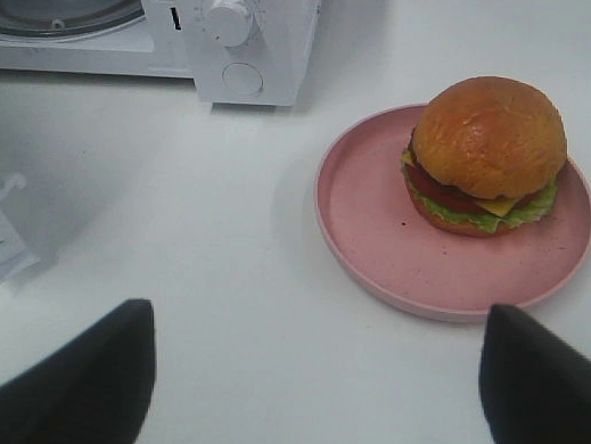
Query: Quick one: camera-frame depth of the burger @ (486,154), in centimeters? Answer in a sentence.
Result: The burger @ (486,154) has a depth from the camera of 37.0 centimeters.
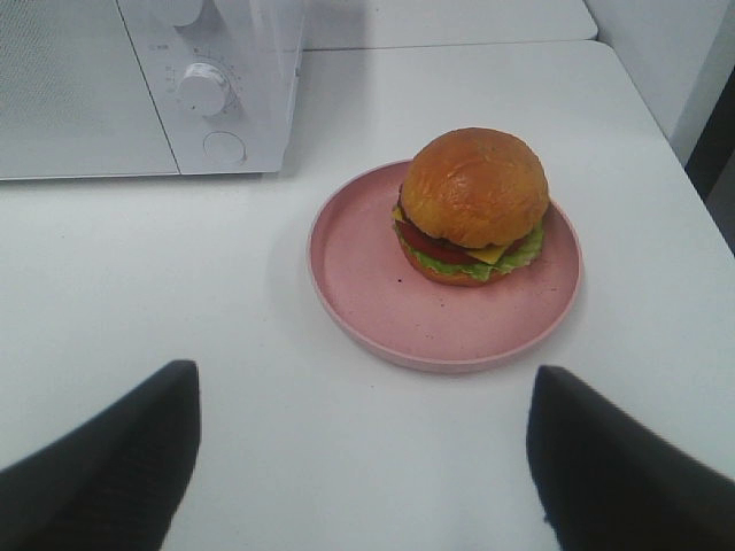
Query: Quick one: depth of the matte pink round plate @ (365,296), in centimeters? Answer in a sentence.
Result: The matte pink round plate @ (365,296) has a depth from the camera of 44.0 centimeters.
